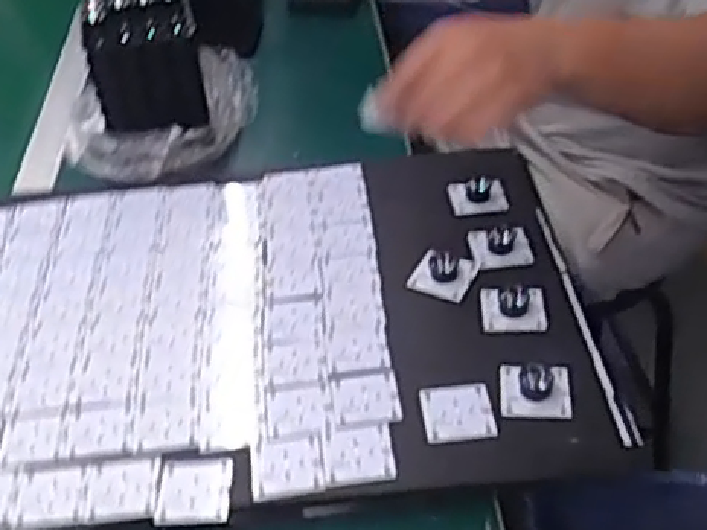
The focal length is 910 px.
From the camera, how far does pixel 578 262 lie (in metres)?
1.073

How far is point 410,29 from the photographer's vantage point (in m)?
1.662

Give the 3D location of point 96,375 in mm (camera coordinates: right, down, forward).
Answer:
(-180, 78, 636)

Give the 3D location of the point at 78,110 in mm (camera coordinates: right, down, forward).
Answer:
(-289, -162, 949)

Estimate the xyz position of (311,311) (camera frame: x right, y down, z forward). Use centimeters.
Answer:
(-3.1, 3.5, 67.4)

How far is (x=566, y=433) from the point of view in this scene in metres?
0.576

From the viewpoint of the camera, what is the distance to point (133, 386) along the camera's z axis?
62.8 centimetres

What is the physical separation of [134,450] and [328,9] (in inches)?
29.97

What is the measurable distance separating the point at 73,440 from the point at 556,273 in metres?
0.374

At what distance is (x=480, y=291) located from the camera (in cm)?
67.6

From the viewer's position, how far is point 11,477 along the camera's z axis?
57.8 cm

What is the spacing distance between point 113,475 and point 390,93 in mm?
315

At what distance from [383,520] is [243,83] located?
53.6 cm

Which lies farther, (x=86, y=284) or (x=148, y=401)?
(x=86, y=284)

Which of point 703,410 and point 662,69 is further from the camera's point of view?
point 703,410

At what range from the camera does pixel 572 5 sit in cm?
91.4

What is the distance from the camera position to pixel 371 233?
736mm

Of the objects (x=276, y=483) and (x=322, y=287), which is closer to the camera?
(x=276, y=483)

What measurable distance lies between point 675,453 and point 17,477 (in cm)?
126.3

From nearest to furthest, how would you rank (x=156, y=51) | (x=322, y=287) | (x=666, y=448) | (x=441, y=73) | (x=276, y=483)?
(x=276, y=483) → (x=441, y=73) → (x=322, y=287) → (x=156, y=51) → (x=666, y=448)

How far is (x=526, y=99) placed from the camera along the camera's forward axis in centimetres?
62.6

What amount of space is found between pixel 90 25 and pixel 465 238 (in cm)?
38.3

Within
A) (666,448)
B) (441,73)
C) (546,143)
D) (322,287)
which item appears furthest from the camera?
(666,448)
